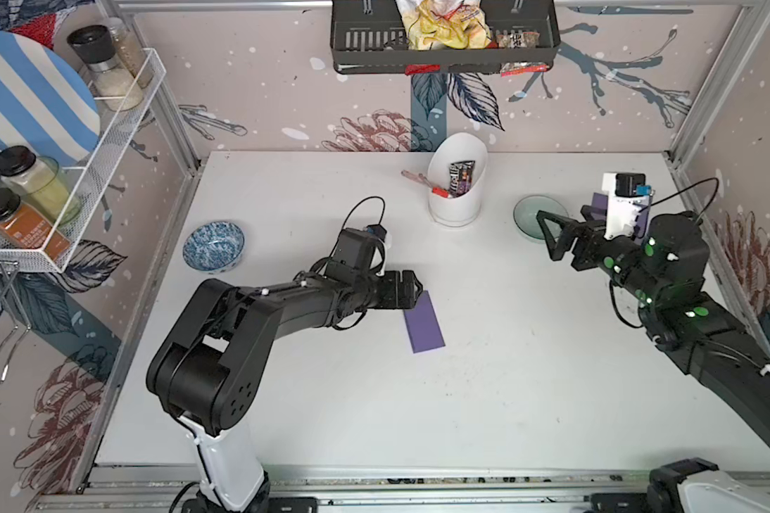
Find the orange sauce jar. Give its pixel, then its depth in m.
(24, 226), 0.625 m
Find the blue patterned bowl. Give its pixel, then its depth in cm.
(215, 247), 106.6 cm
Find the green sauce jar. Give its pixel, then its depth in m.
(39, 182), 0.658 m
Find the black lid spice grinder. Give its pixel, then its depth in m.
(93, 46), 0.796 m
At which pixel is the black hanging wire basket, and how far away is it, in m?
(367, 34), 0.961 m
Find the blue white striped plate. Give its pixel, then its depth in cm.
(37, 103), 74.4 cm
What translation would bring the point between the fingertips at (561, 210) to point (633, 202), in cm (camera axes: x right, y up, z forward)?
6.3, 1.4, -11.4
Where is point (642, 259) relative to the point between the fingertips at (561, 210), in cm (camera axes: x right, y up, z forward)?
5.4, -5.7, -15.9
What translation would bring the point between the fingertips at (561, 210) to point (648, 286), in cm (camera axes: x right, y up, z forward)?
6.5, -9.2, -15.2
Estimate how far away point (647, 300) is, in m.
0.650
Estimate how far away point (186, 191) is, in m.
1.248
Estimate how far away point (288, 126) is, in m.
1.222
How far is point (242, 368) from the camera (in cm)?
48.9
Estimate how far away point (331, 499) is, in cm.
78.3
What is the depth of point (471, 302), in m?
0.985
